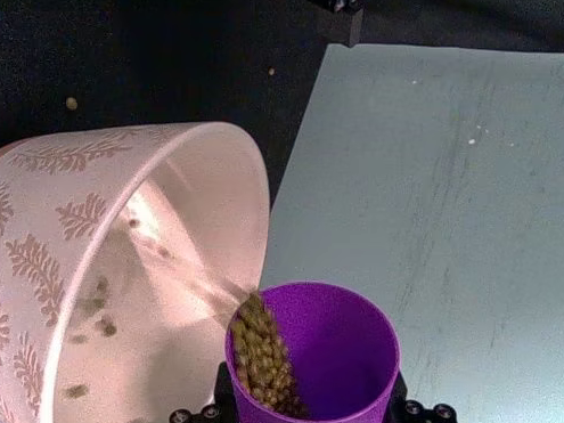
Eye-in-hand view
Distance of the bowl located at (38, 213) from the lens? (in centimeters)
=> Close to 12.0 cm.
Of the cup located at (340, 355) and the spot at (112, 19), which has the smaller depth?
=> The cup located at (340, 355), it seems.
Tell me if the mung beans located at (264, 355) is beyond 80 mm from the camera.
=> Yes.
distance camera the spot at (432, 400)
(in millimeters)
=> It's about 646 mm away.
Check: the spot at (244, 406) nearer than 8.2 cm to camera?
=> No.
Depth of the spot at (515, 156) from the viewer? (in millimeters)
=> That's 708 mm.
